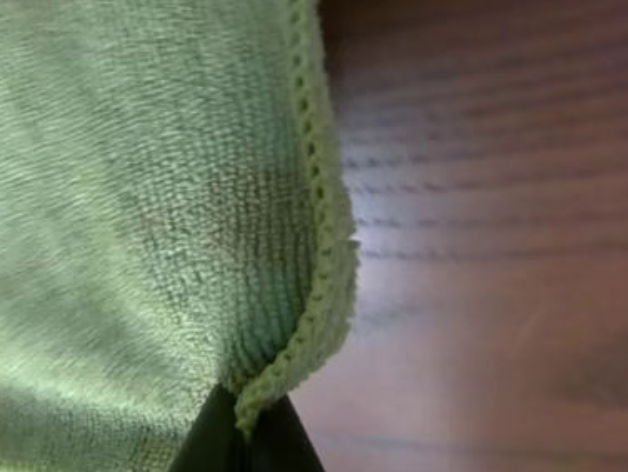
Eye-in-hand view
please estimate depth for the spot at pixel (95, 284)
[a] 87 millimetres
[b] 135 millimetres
[b] 135 millimetres

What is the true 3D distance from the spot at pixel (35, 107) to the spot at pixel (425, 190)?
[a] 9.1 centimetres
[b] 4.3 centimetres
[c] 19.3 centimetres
[a] 9.1 centimetres

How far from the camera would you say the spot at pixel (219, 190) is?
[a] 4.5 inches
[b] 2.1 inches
[a] 4.5 inches

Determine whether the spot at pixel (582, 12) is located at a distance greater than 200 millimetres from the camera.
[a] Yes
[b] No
[b] No

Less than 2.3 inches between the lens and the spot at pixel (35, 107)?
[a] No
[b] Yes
[a] No

